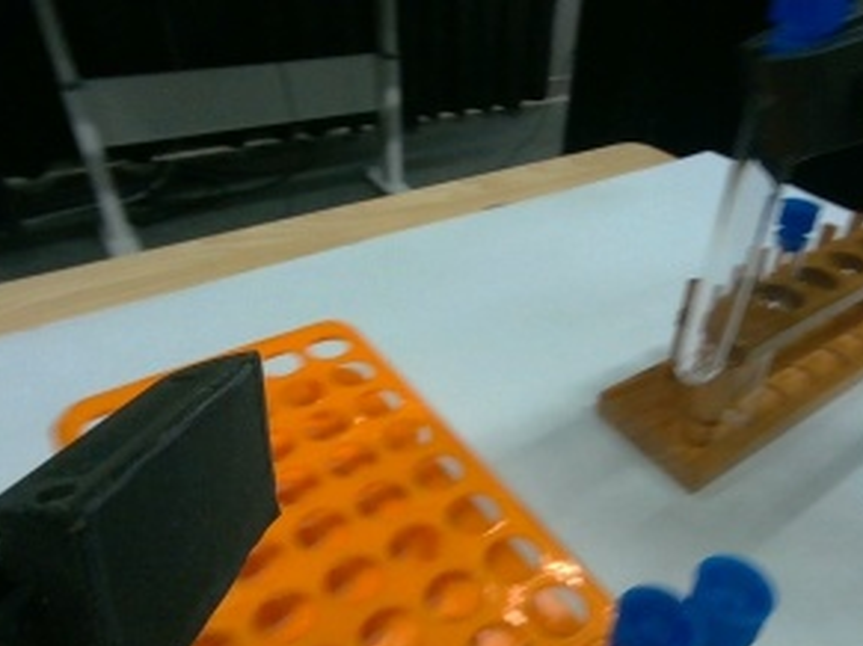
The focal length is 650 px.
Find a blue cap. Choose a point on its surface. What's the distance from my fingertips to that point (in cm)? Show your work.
Where the fingertips would meet: at (568, 399), depth ~ 11.4 cm
Blue cap: at (728, 600), depth ~ 12.7 cm
Ahead = object depth - fingertip depth = 12.7 - 11.4 = 1.3 cm
Right of the fingertips ~ 3.3 cm
Down from the fingertips ~ 4.1 cm
Straight-line distance = sqrt(ahead**2 + right**2 + down**2) = sqrt(1.3**2 + 3.3**2 + 4.1**2) = 5.4 cm
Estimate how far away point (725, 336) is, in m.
0.194
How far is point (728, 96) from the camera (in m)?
1.242
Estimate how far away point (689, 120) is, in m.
1.332
